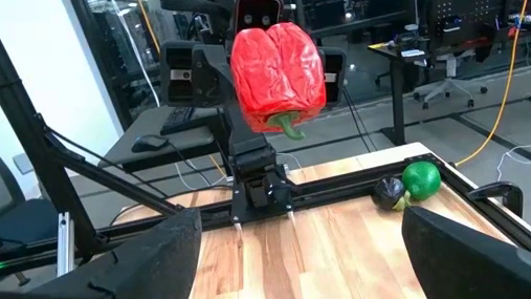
Question: Reading this image like a line of English text, which would you reach first, the pepper at x=275, y=61 or the green ball?
Answer: the pepper

Question: Would the NumPy slice img[:, img.shape[1] // 2:] include the green ball?
Answer: yes

Question: If a grayscale depth render shows close things white and distant things black, which would be whiter, the green ball or the pepper at x=275, y=61?
Answer: the pepper

